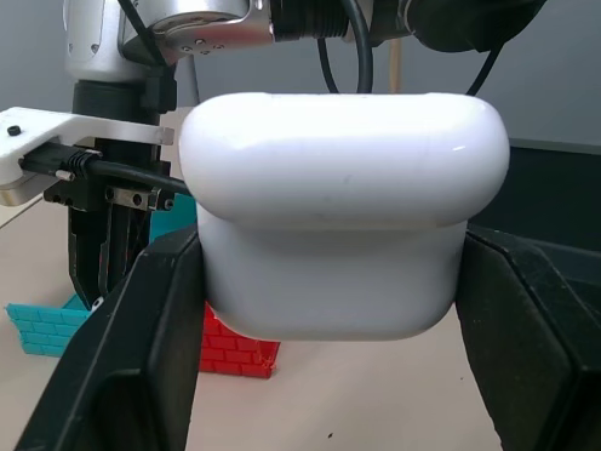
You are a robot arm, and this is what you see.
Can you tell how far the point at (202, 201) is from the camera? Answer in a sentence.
The point at (202, 201) sits about 7.3 cm away.
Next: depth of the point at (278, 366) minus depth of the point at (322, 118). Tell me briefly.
Roughly 19.4 cm farther from the camera.
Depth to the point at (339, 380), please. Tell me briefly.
25.1 cm.
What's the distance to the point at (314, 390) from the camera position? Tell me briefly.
24.7 cm.
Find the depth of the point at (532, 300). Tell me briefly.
6.9 cm from the camera.
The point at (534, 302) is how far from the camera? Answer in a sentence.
That's 6.8 cm.
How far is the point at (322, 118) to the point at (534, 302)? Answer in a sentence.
I get 4.0 cm.
